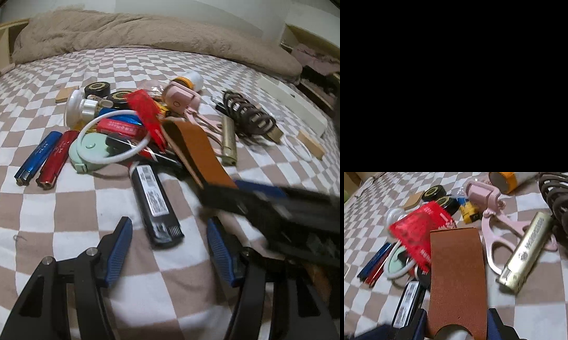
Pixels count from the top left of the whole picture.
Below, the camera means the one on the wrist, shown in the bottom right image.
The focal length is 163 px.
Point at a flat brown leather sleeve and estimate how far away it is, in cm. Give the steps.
Location: (458, 283)
Edge pixels: (430, 285), (486, 287)
Size in the image = sqrt((486 - 430)^2 + (287 - 285)^2) = 56 px
Actual size: about 4.4 cm
Depth = focal length * actual size / size in the image = 163 * 4.4 / 56 = 12.8 cm
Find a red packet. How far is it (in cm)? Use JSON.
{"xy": [421, 227], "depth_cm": 15.9}
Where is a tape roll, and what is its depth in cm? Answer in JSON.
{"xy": [434, 193], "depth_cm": 27.6}
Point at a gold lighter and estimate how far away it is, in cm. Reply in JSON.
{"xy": [527, 251], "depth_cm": 12.2}
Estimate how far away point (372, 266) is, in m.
0.238
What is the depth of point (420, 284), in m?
0.161
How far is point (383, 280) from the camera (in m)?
0.210
